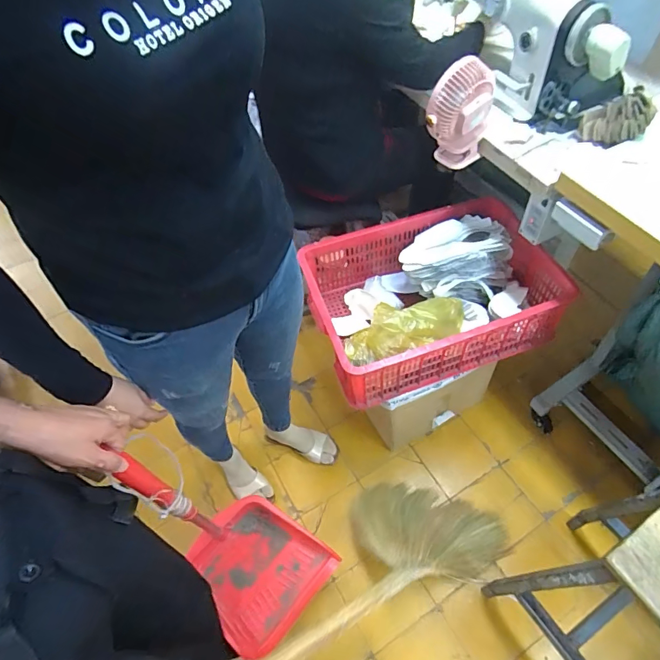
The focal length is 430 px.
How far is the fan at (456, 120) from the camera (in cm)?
90.3
